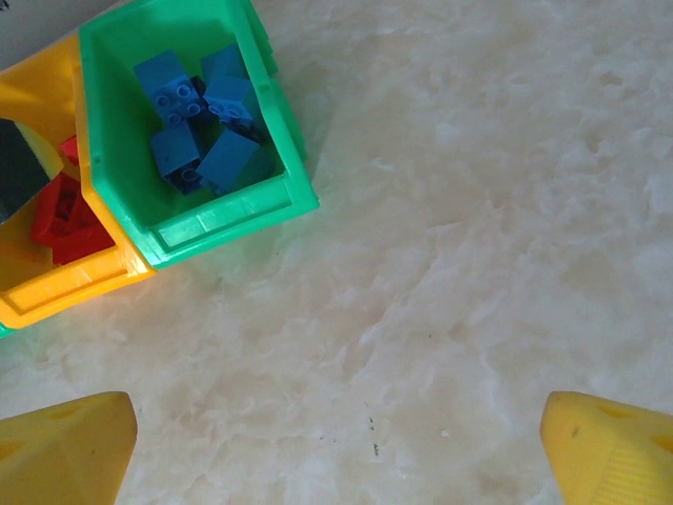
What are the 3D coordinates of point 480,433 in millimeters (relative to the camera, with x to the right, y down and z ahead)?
(80, 99, 230)

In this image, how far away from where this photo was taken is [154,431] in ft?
0.910

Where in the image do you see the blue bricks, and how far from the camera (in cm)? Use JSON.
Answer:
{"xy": [195, 110], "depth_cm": 30.3}

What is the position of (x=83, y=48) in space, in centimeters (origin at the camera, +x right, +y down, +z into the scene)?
(-17.7, -14.6, 28.6)

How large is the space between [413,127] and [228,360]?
8.18 inches

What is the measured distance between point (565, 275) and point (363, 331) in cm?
12.5

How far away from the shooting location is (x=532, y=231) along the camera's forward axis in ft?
0.835

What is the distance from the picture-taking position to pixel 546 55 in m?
0.287

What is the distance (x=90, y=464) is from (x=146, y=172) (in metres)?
0.248

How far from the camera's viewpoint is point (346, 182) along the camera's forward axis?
29.7cm

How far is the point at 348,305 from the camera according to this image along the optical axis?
0.270m

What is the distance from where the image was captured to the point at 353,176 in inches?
11.68

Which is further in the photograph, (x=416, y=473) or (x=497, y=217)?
(x=497, y=217)

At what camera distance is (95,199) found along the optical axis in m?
0.249

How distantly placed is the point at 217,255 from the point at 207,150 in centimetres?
8.0

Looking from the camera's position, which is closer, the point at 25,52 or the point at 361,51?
the point at 361,51

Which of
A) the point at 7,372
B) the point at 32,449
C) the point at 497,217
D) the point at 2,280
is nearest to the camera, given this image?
the point at 32,449

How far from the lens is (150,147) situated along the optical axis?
307 mm
